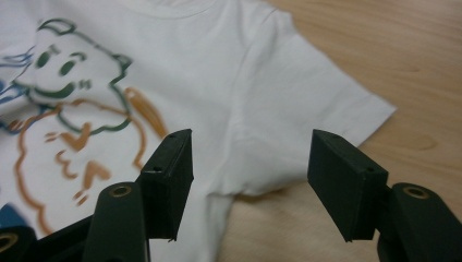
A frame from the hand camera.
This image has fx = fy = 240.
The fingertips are 4.7 cm off the table.
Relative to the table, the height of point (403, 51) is 0.0 cm.
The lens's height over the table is 15.1 cm.
